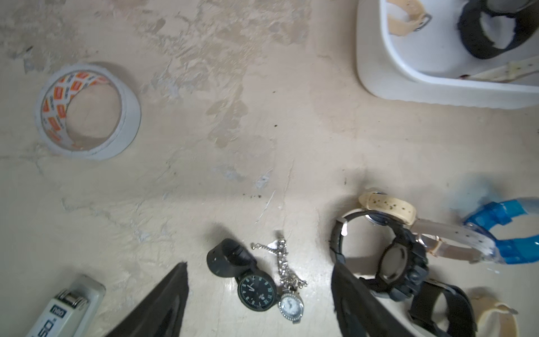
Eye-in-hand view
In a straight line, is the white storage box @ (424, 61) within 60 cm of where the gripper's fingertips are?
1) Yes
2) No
1)
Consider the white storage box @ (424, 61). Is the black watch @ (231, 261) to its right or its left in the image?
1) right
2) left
2)
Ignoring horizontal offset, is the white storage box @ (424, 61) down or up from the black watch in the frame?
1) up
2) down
1)
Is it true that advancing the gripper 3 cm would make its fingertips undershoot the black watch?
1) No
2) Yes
2)
